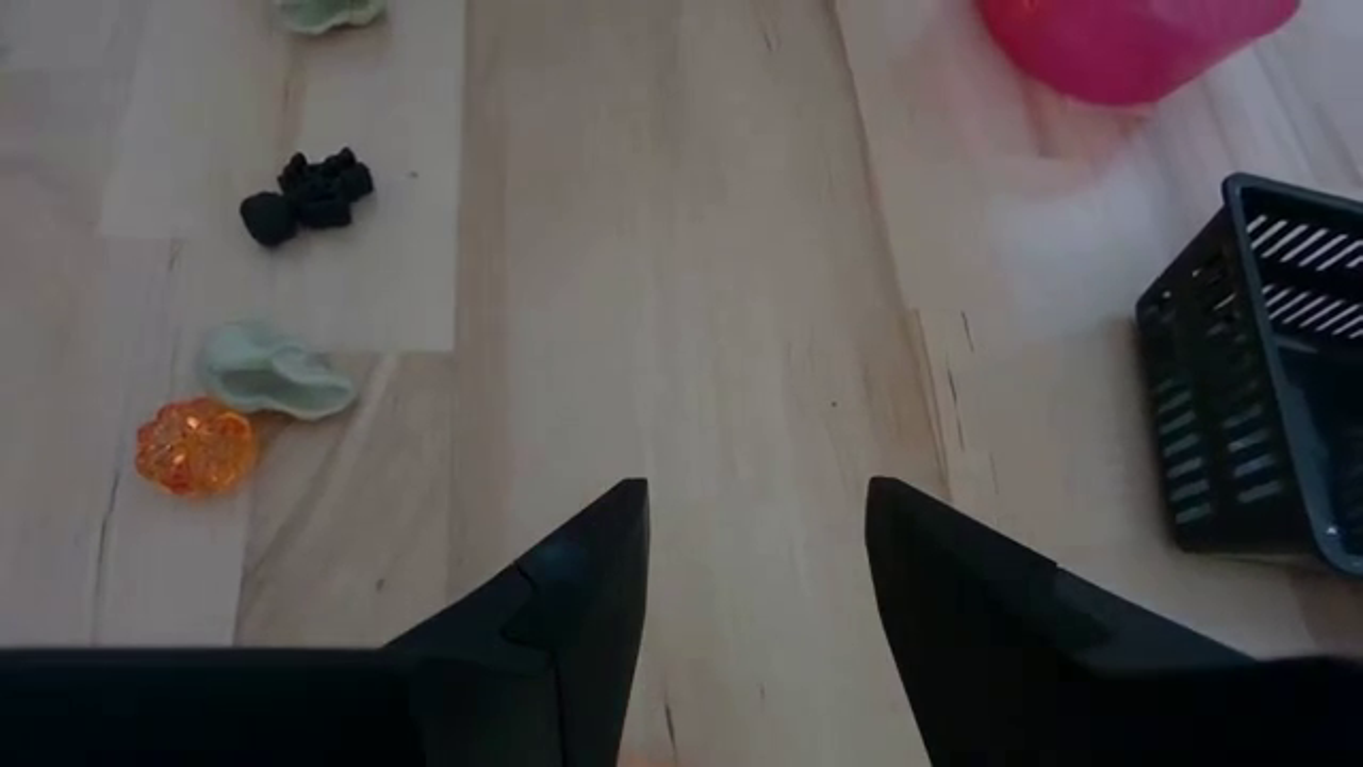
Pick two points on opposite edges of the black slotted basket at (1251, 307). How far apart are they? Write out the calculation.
Physical size ≈ 10.5 cm
Edge pixels: (1250, 175), (1250, 555)
Size in pixels = 555 - 175 = 380 px
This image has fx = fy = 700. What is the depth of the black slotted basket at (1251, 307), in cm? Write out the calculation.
Distance from the camera = focal length × physical size / size in pixels = 700 × 10.5 / 380 = 19.3 cm
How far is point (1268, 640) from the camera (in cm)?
20.5
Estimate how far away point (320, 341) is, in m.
0.183
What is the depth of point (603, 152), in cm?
22.4
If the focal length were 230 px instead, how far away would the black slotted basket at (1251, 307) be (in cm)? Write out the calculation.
Distance from the camera = focal length × physical size / size in pixels = 230 × 10.5 / 380 = 6.4 cm
